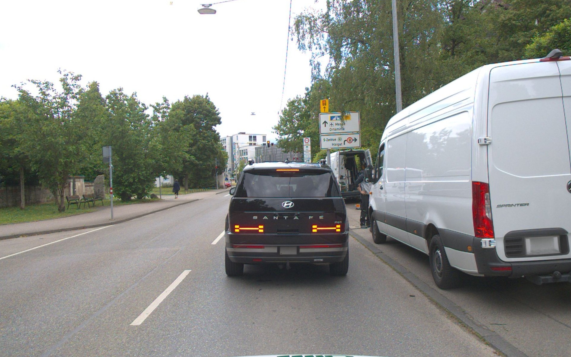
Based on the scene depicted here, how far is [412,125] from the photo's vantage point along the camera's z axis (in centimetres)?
780

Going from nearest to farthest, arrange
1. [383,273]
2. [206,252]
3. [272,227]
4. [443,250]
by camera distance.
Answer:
[443,250] < [272,227] < [383,273] < [206,252]

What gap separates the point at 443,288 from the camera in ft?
21.3

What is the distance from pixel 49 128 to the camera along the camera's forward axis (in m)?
21.9

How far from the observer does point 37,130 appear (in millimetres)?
21788

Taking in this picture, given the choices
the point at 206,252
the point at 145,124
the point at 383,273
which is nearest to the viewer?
the point at 383,273

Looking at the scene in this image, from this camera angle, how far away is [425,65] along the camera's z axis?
1916 cm

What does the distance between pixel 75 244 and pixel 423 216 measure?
956 centimetres

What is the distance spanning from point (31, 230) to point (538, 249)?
1624 cm

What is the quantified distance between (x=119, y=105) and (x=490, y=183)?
3104 cm

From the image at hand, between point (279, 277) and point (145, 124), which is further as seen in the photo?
point (145, 124)

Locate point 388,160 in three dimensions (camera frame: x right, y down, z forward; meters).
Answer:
(1.97, -0.33, 9.28)

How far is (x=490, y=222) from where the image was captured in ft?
16.7

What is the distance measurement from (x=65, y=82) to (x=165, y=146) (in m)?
14.0

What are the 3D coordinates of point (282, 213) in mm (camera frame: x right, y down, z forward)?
(-35, 441, 6521)

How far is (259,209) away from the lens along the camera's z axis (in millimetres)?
6692

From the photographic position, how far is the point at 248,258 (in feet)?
21.9

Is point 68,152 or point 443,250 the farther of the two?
point 68,152

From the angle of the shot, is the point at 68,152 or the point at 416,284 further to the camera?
the point at 68,152

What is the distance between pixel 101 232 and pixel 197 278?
32.1ft

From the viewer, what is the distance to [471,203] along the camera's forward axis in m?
5.37

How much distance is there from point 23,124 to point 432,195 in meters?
22.2

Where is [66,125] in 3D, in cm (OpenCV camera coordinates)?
(-1013, -232, 2246)
